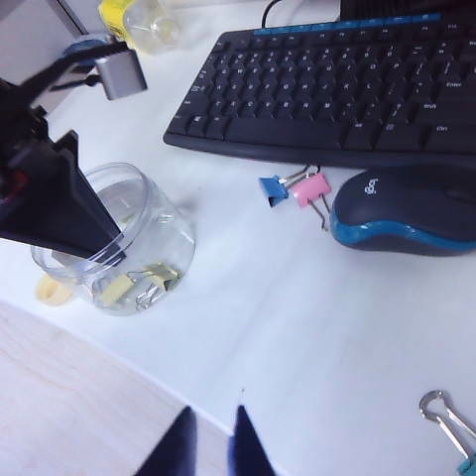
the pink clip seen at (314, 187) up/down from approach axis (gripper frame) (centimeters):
6.4 down
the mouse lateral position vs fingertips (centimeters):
10.6 right
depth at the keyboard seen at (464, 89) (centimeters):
30.5
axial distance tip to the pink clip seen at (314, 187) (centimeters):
24.6
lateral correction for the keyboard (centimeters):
14.1 right
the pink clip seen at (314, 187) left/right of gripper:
right
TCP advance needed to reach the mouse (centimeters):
16.7
